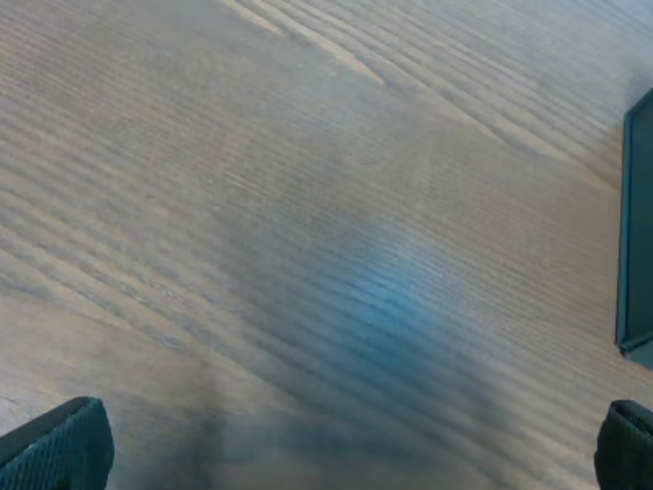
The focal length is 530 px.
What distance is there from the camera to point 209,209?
0.736ft

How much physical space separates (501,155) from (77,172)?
0.697 ft

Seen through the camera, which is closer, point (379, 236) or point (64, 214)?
point (64, 214)

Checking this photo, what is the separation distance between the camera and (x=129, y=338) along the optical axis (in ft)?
0.624

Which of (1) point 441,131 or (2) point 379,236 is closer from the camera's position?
(2) point 379,236

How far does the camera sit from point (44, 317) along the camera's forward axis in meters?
0.186

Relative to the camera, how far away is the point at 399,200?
255 millimetres

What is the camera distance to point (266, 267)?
0.218m

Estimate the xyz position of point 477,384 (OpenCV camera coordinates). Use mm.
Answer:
(63, 58, 217)

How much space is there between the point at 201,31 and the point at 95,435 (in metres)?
0.233

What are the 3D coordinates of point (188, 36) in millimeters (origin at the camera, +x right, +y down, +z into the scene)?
(-70, -106, 271)

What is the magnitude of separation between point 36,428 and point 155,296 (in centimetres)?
12.2

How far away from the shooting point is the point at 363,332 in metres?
0.215

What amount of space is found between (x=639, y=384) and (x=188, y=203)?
219 mm

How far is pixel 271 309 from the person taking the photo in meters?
0.210

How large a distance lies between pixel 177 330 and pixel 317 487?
0.074 meters

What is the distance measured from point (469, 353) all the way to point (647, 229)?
124 millimetres

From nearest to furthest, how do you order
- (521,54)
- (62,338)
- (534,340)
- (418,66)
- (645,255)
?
(62,338) < (534,340) < (645,255) < (418,66) < (521,54)

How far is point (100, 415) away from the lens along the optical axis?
0.097m

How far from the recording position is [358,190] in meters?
0.251

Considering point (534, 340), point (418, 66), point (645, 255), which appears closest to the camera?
point (534, 340)

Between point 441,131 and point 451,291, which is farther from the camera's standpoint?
point 441,131

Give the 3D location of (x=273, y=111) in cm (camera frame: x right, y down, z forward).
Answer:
(-2.6, -6.5, 26.1)
